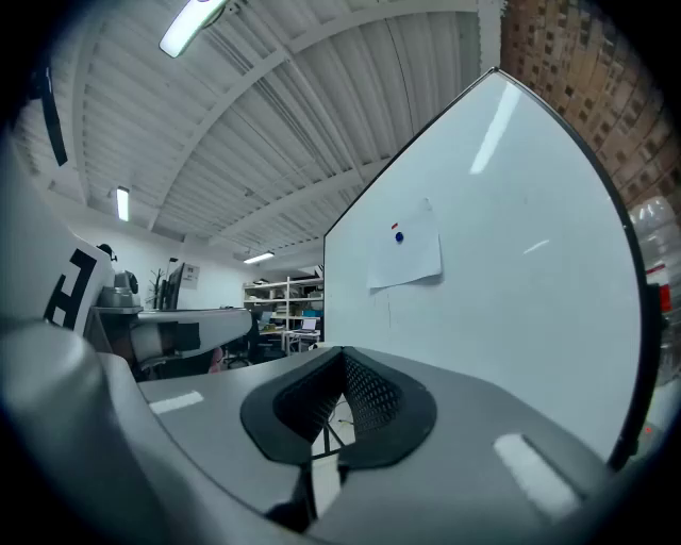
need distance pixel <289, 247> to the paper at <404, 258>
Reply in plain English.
I'd say 383.0 cm.
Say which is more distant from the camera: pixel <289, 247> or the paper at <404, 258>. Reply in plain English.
Pixel <289, 247> is farther.
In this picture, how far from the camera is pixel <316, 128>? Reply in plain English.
Pixel <316, 128> sits about 129.6 cm away.
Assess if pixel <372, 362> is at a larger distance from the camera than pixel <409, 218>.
no
